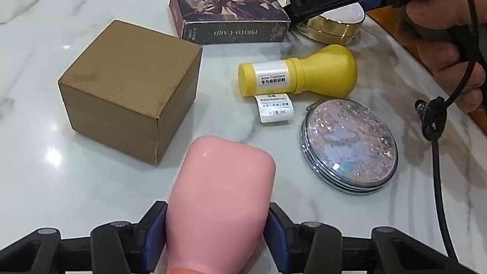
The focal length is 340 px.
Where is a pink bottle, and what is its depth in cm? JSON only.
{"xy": [222, 186], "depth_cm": 12.8}
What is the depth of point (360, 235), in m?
0.18
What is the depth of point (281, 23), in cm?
25.6
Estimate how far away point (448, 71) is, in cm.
17.9
